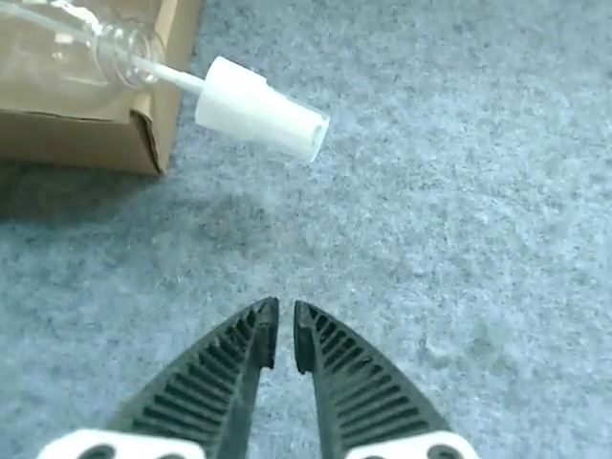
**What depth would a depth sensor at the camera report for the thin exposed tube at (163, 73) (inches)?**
5.5 in.

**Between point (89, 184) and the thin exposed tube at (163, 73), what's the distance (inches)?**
2.4 in.

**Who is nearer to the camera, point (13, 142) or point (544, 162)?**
Point (13, 142).

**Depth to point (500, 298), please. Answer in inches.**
6.9 in.

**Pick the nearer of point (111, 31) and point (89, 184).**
Point (111, 31).

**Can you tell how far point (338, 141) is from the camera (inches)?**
7.6 in.

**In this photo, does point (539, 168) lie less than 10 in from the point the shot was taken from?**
Yes.

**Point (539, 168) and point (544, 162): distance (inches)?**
0.2 in.

